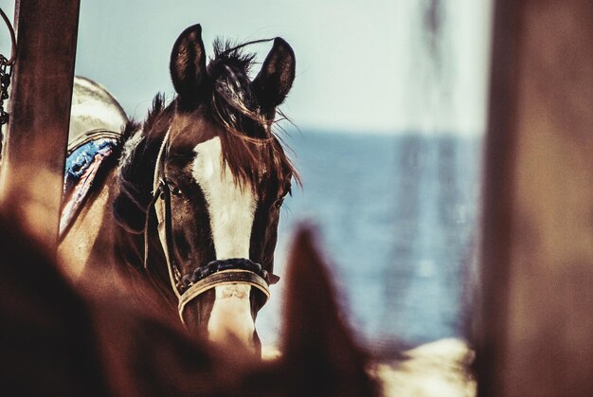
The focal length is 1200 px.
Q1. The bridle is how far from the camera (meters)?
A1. Approx. 2.44 m

